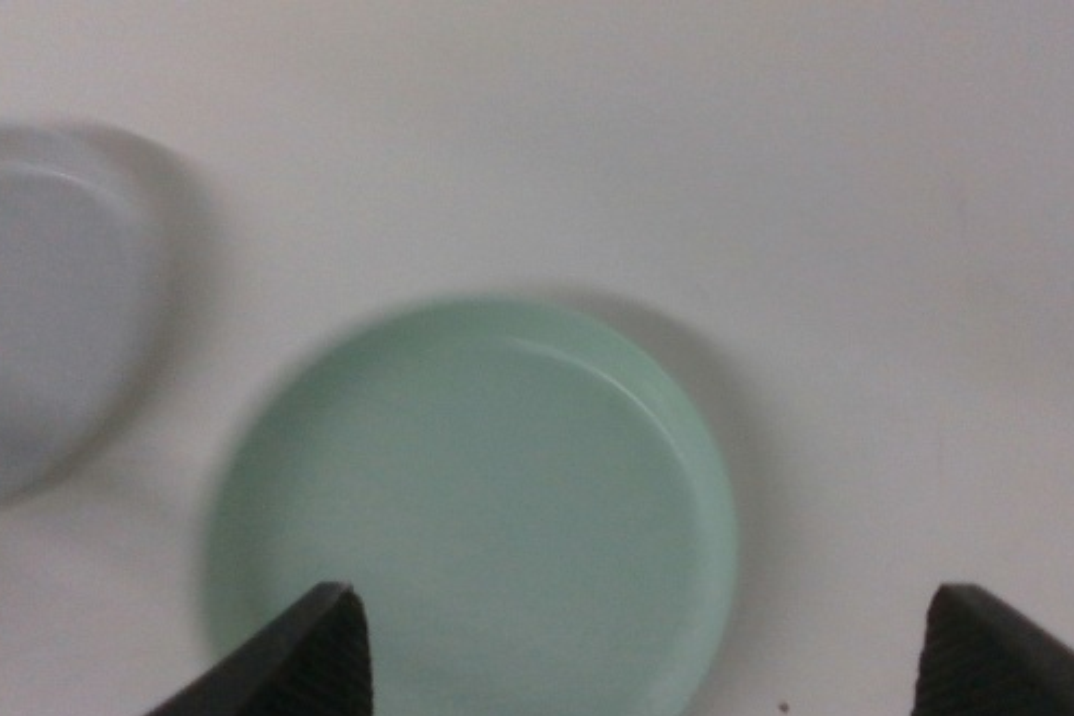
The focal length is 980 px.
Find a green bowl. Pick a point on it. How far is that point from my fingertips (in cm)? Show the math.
Where the fingertips would meet: pixel (638, 660), depth ≈ 11.9 cm
Green bowl: pixel (474, 532), depth ≈ 34.9 cm
Forward = object depth - fingertip depth = 34.9 - 11.9 = 23.0 cm
Right of the fingertips ≈ -4.4 cm
Down from the fingertips ≈ 1.7 cm
Total distance = sqrt(forward^2 + right^2 + down^2) = sqrt(23.0^2 + (-4.4)^2 + 1.7^2) = 23.5 cm
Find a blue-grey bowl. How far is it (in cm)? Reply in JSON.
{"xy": [7, 307], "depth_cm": 42.0}
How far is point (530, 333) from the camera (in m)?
0.375
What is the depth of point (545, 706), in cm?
32.1
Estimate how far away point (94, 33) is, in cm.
48.2
